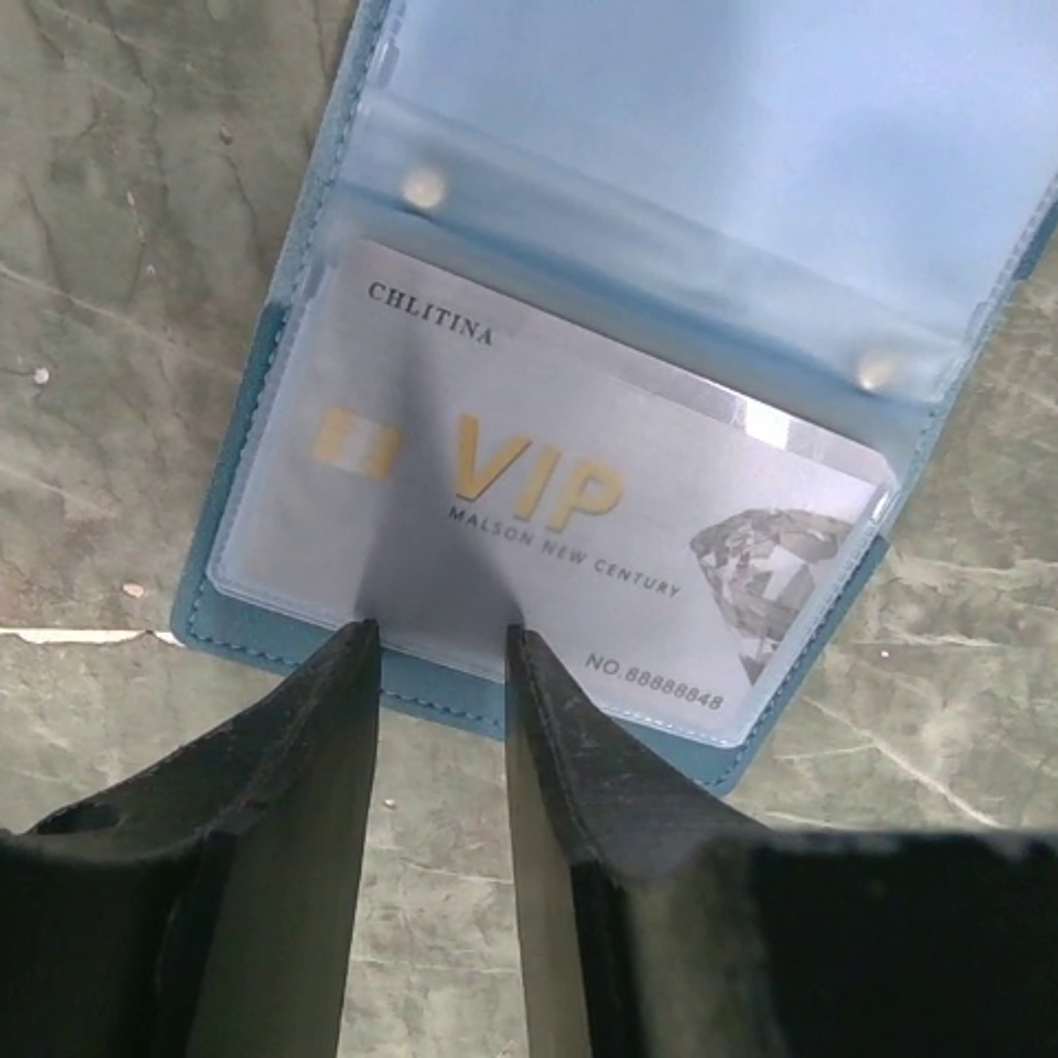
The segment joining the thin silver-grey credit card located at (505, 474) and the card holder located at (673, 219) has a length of 43 millimeters.
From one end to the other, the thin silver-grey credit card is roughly 92 millimeters.
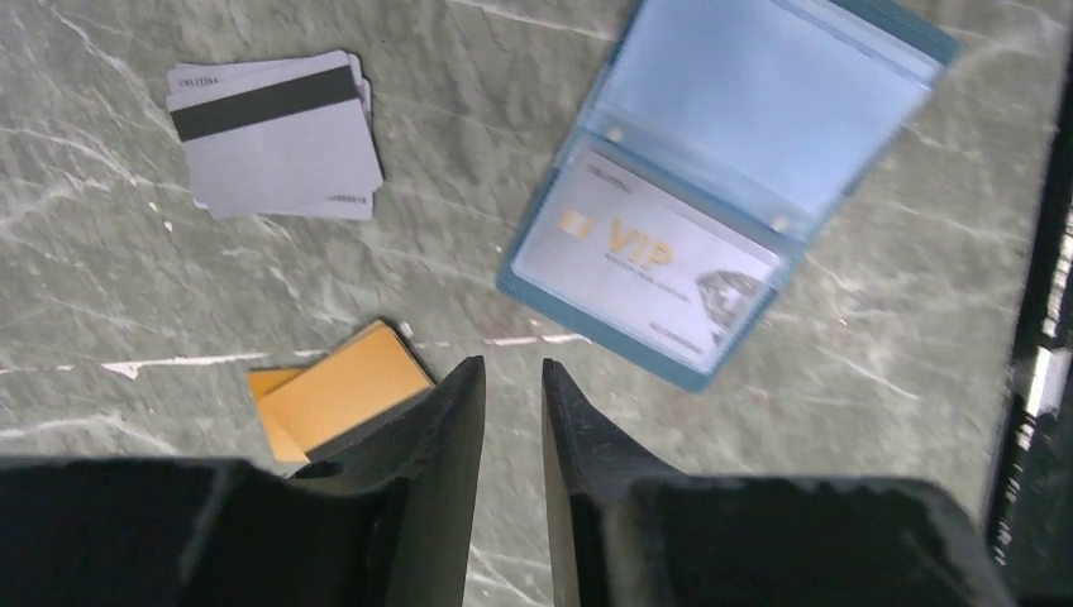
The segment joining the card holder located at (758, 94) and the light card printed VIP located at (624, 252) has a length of 73 millimeters.
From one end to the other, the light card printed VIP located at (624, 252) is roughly 92 millimeters.
